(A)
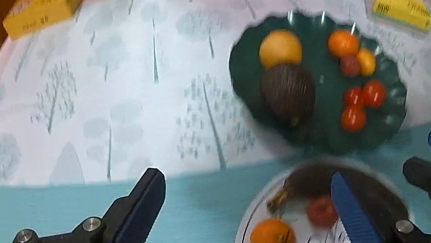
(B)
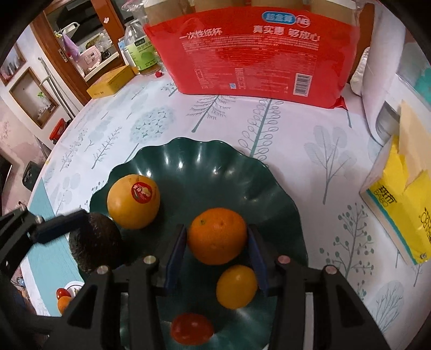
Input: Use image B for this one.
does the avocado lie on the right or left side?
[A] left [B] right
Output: [A]
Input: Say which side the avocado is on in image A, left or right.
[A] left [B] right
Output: [B]
